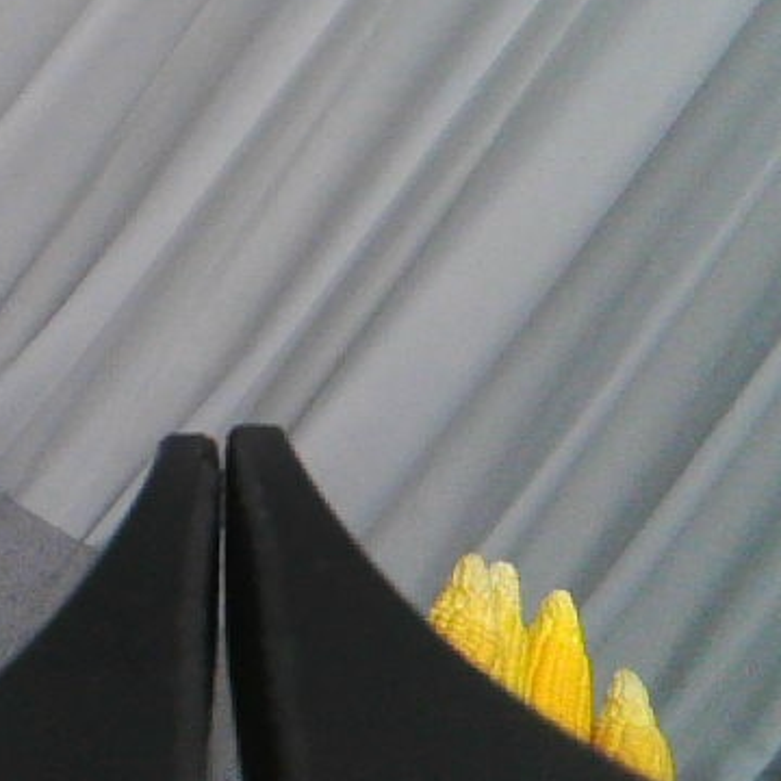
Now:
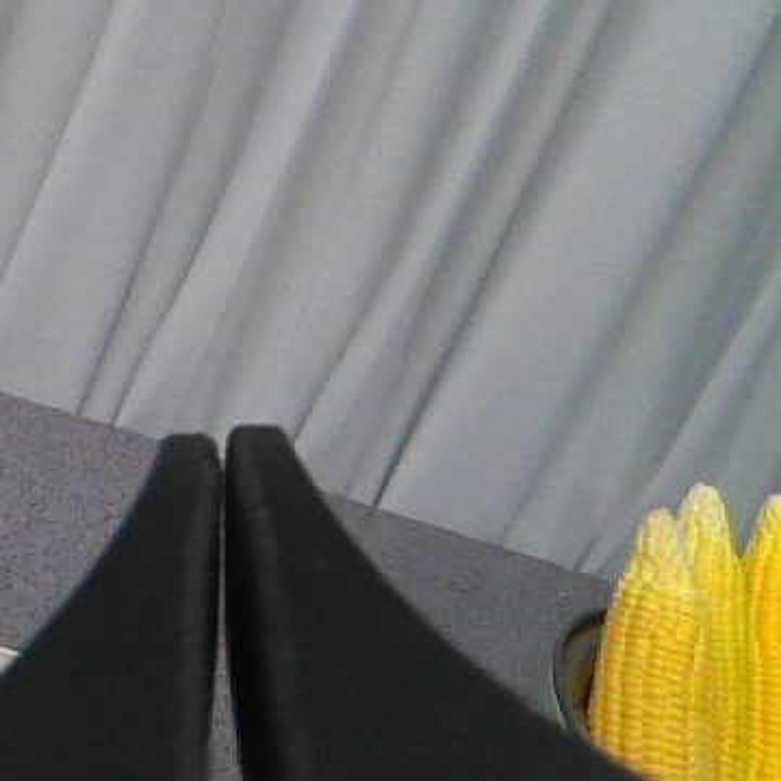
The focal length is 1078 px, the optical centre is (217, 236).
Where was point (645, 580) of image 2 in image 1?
[456, 607]
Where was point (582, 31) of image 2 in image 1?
[443, 190]
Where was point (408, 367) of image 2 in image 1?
hidden
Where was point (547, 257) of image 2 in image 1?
[375, 383]
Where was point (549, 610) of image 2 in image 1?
hidden
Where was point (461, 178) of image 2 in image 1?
[319, 289]
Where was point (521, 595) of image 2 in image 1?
hidden
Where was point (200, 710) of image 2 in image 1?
on the gripper
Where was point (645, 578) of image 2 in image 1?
[457, 606]
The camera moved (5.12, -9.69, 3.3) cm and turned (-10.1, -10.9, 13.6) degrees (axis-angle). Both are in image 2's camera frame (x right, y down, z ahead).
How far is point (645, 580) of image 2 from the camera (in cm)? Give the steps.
Match in image 1: (456, 607)
Lens distortion: small
Corrected for the turn = (456, 607) rotated by (10.1, 10.9, -13.6) degrees = (730, 332)
Parallax in y = 332 - 580 = -248 px
Pixels from centre = 332 - 236 = 96 px
Depth = (focal length · move down - pixels from centre · move ahead) / parallax = (1078 · (-9.69) - 96 · 3.3) / (-248) = (-10445.82 - 316.8) / (-248) = -10762.62 / (-248) = 43.4 cm
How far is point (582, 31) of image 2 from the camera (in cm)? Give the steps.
Match in image 1: (443, 190)
Lens distortion: small
Corrected for the turn = (443, 190) rotated by (10.1, 10.9, -13.6) degrees = (634, -95)
Parallax in y = -95 - 31 = -126 px
Pixels from centre = -95 - 236 = -331 px
Depth = (focal length · move down - pixels from centre · move ahead) / parallax = (1078 · (-9.69) - (-331) · 3.3) / (-126) = (-10445.82 - (-1092.3)) / (-126) = -9353.52 / (-126) = 74.2 cm
